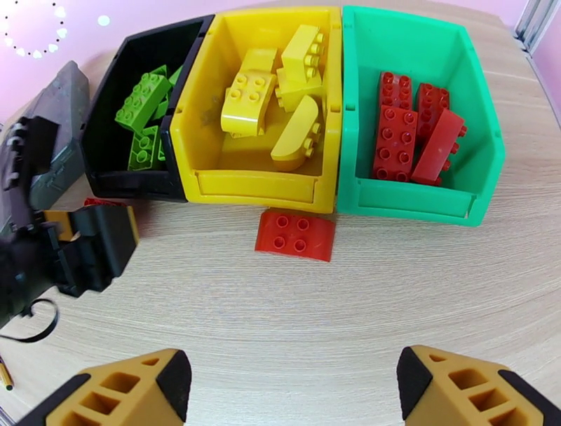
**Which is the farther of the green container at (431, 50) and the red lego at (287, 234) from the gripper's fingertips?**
green container

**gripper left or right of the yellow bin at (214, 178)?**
right

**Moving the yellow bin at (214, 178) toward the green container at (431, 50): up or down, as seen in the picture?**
up

